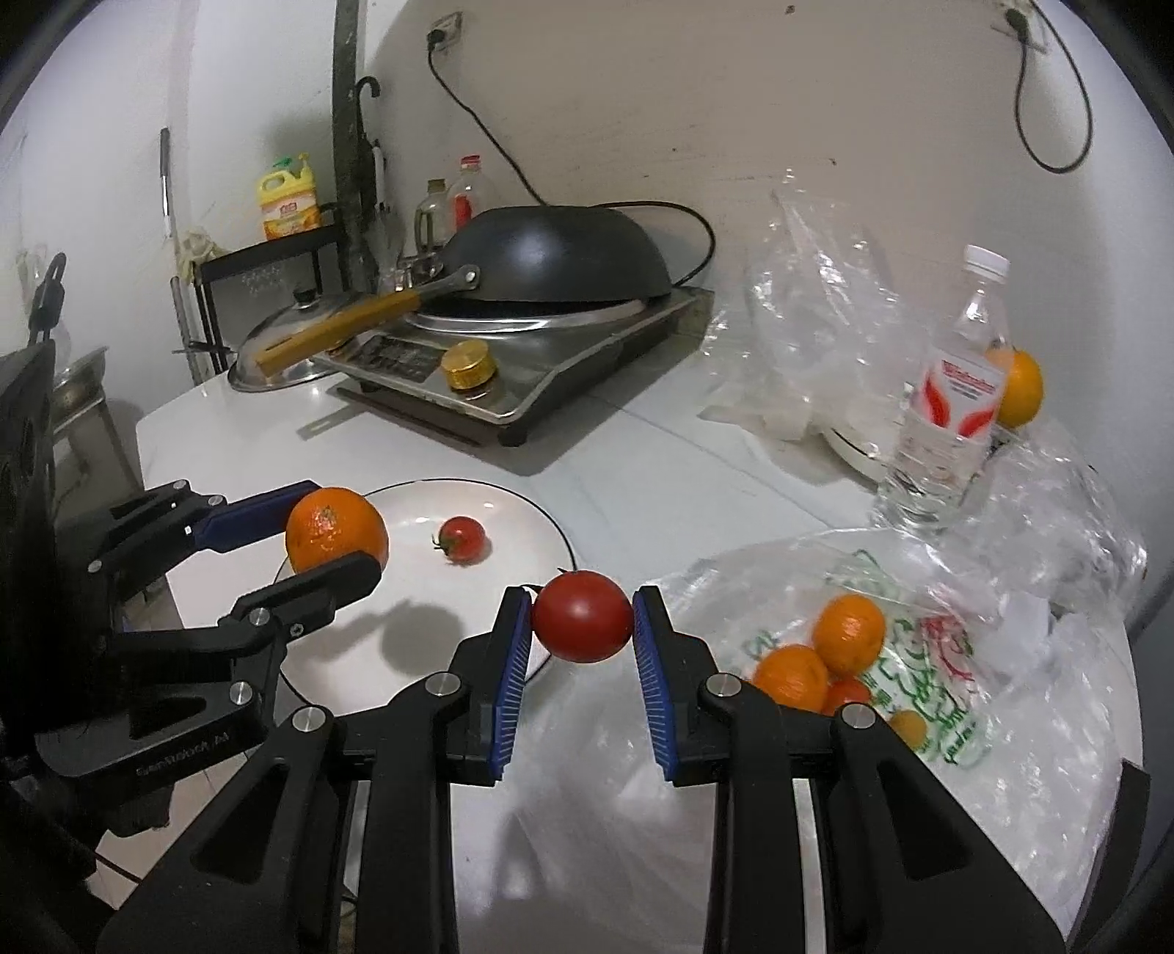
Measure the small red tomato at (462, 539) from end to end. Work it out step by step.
True size ≈ 2.9 cm
Edge pixels: (445, 522), (480, 556)
Size in the image = √((480 − 445)² + (556 − 522)²) = 49 px
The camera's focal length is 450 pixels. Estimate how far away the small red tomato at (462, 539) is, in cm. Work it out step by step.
Distance from the camera = focal length × true size / size in the image = 450 × 2.9 / 49 = 26.6 cm
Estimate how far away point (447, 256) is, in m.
0.465
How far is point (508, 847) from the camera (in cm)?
14.1
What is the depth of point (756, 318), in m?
0.325
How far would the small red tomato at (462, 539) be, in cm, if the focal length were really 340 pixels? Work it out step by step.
Distance from the camera = focal length × true size / size in the image = 340 × 2.9 / 49 = 20.1 cm
